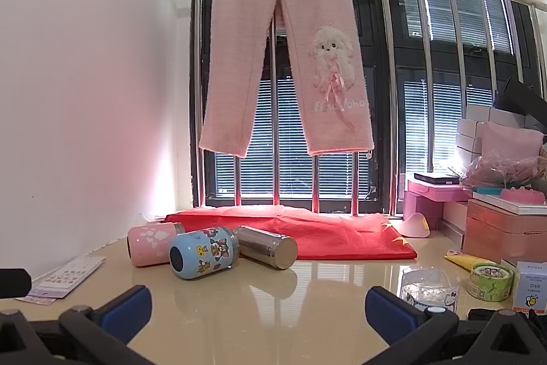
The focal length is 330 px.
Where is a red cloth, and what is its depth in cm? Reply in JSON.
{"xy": [336, 235], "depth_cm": 80.2}
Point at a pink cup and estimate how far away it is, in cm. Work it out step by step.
Position in the image: (147, 242)
Edges: (153, 223), (159, 263)
Apparent size = √((159 − 153)² + (263 − 223)²) = 40 px
True size ≈ 8.2 cm
Depth = focal length × true size / apparent size = 330 × 8.2 / 40 = 67.6 cm
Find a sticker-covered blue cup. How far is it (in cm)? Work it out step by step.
Position in the image: (210, 250)
Edges: (170, 259), (238, 245)
Apparent size = √((238 − 170)² + (259 − 245)²) = 69 px
True size ≈ 13.2 cm
Depth = focal length × true size / apparent size = 330 × 13.2 / 69 = 63.1 cm
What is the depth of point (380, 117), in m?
1.05
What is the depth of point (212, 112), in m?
1.01
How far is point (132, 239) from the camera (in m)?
0.62
